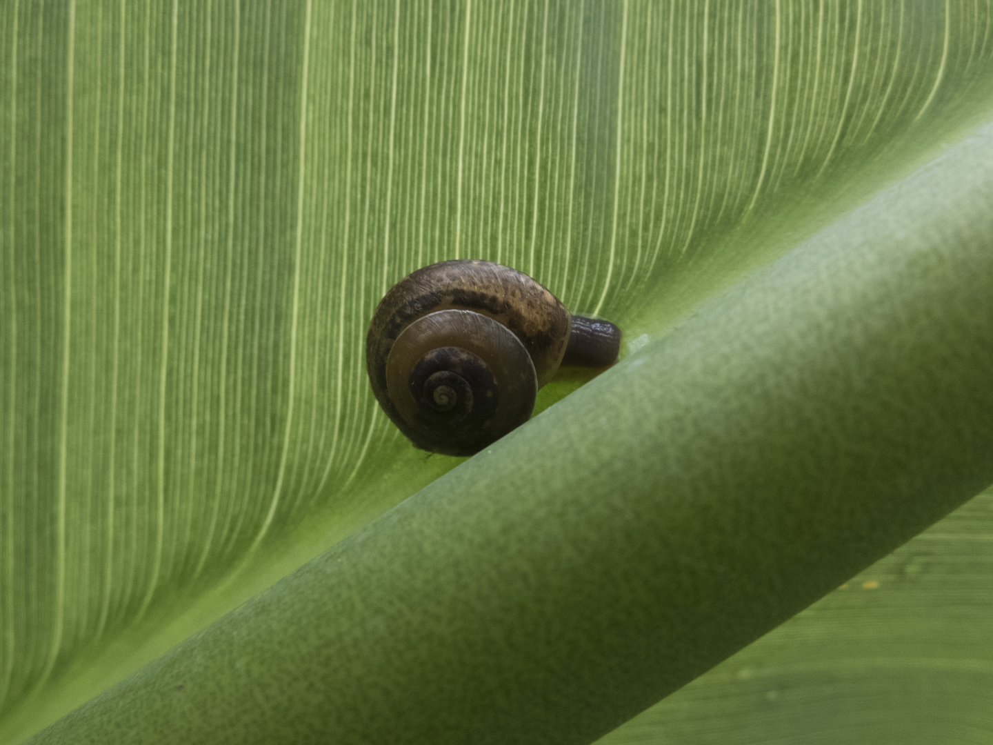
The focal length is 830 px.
- width of the brown shell at (476, 297)?
- 0.7 inches
- How far is the brown shell at (476, 297) from where the picture was taken?
- 2.9 inches
